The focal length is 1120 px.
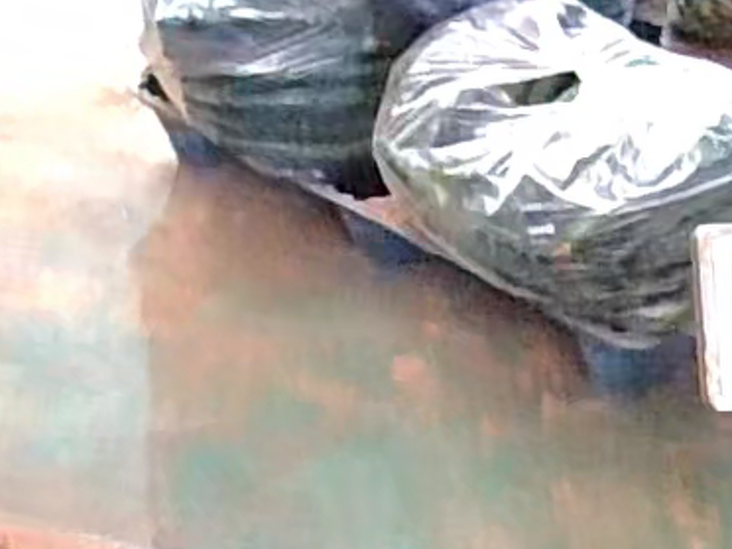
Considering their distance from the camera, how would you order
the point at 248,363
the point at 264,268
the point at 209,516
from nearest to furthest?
the point at 209,516
the point at 248,363
the point at 264,268

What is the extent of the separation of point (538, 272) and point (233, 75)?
1.723ft

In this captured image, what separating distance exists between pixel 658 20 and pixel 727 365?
110.9 cm

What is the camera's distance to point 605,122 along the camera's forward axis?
1.181m

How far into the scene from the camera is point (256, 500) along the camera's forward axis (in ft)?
4.169

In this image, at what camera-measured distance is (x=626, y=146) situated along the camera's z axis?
1150 mm

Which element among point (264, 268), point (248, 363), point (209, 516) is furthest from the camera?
point (264, 268)

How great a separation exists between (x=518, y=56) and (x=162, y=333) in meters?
0.578

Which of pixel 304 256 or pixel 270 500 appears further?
pixel 304 256

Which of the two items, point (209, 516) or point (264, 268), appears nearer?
point (209, 516)

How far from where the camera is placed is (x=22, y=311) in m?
1.552

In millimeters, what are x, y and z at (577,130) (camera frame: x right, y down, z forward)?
(229, -155, 1185)

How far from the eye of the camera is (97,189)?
5.901 feet

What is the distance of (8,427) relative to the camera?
4.516ft

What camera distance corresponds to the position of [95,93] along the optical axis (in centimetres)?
222.3

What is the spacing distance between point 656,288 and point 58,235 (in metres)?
0.898

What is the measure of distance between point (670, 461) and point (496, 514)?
0.203 metres

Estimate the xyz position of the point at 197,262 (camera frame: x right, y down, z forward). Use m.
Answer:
(-0.218, -0.021, 1.619)

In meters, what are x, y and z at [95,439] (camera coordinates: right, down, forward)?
(-0.287, 0.178, 1.359)

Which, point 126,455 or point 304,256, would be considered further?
point 304,256

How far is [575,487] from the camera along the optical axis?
3.978 feet

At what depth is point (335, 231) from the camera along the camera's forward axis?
5.351 ft

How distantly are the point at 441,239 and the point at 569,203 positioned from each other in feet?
0.654
